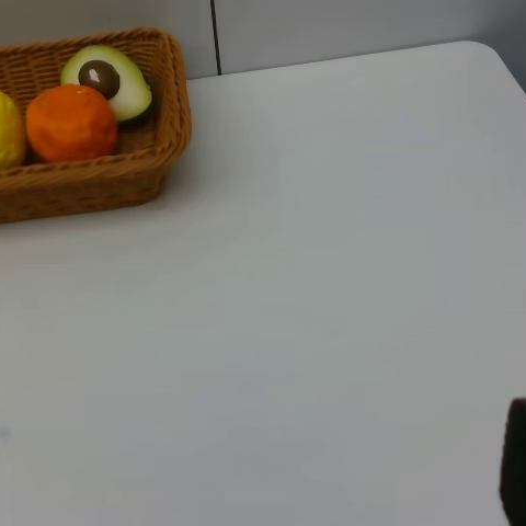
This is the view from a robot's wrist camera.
The approach depth from the fingertips to the tan basket @ column 39, row 192 is about 39.3cm.
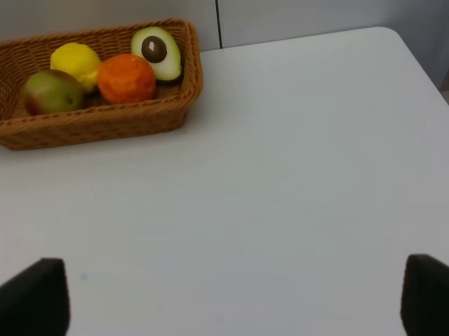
The approach depth from the fingertips to the tan basket @ column 98, row 122 is about 38.2cm.
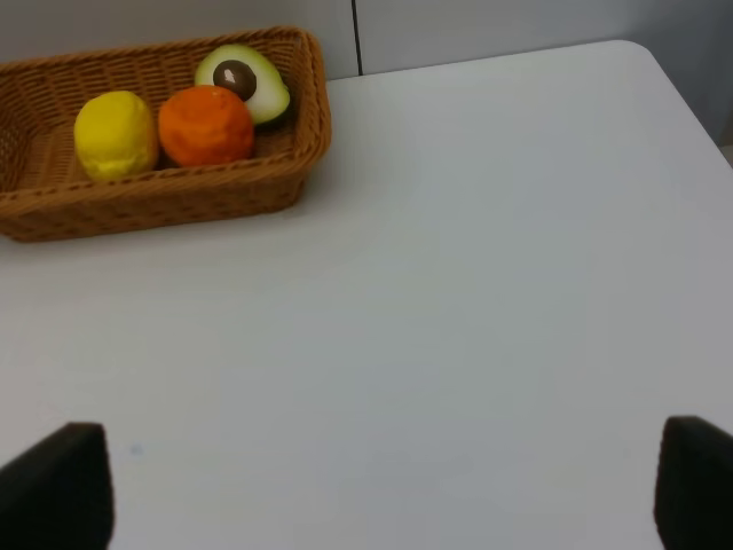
The approach depth from the fingertips to the basket @ column 172, row 202 is about 39.7cm.
